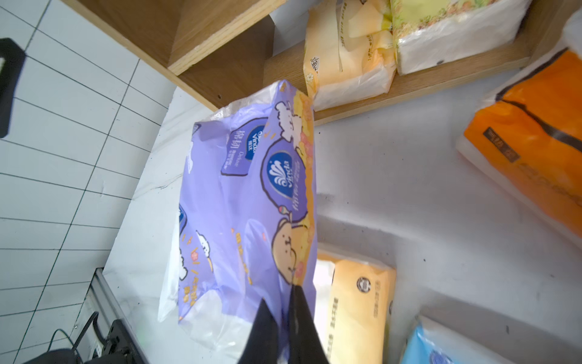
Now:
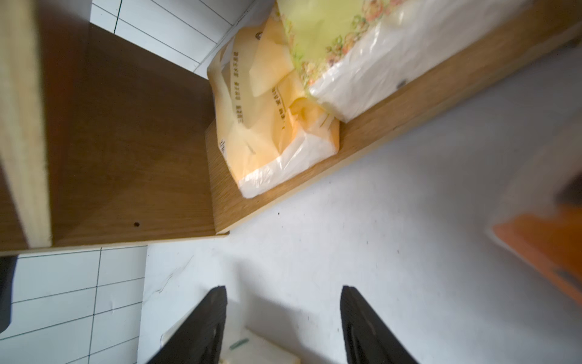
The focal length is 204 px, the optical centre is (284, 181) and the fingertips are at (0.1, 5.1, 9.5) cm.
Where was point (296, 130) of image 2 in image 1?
[377, 64]
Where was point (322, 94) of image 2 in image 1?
[404, 45]
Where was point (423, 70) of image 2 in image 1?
[453, 58]
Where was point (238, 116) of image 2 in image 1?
[341, 42]
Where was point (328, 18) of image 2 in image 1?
[426, 4]
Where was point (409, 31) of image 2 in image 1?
[460, 28]
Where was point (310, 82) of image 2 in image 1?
[401, 35]
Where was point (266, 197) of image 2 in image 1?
[319, 114]
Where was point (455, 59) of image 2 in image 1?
[471, 59]
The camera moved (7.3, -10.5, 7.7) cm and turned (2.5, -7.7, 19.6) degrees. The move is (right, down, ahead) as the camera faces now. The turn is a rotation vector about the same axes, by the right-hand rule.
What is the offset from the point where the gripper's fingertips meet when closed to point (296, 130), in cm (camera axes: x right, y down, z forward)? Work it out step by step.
In image 1: (377, 64)
Lens distortion: small, but non-square pixels can throw off triangulation
Depth ≈ 12.6 cm
Right of the camera ≈ 0.7 cm
Down from the camera ≈ -3.0 cm
From the fingertips = (right, down, depth) - fingertips = (0.7, -3.0, 12.6) - (0.1, 5.1, 9.5) = (0.6, -8.1, 3.1) cm
Would the fingertips close on that exact spot? no
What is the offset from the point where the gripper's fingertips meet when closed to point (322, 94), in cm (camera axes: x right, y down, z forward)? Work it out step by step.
In image 1: (404, 45)
Lens distortion: small, but non-square pixels can throw off triangulation
Depth ≈ 10.9 cm
Right of the camera ≈ 2.0 cm
Down from the camera ≈ -4.3 cm
From the fingertips = (right, down, depth) - fingertips = (2.0, -4.3, 10.9) - (0.1, 5.1, 9.5) = (1.9, -9.4, 1.4) cm
Would the fingertips close on that exact spot? no
